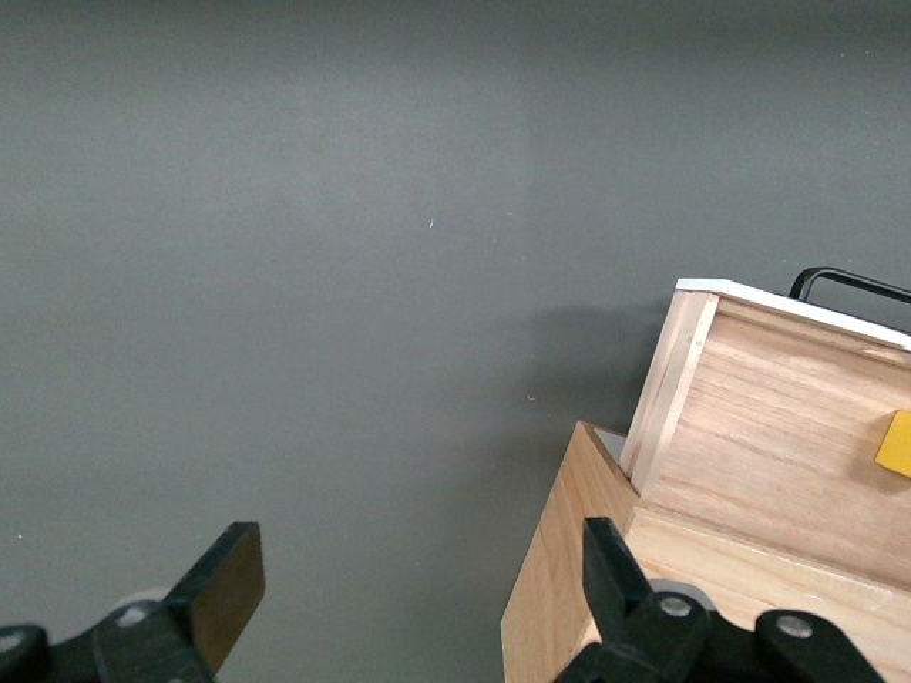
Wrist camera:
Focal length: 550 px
[request] Distance and direction, both horizontal and vertical, from the gripper's aim to the black bar handle located at [804, 281]? Report lengths in inches. Format: JSON Use signs: + is right and up.
[reply] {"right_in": 11, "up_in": 4}
[request] what's the forward distance to the black bar handle located at [804, 281] from the fingertips along the approach axis
Report lengths in inches. Format: JSON
[reply] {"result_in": 10}
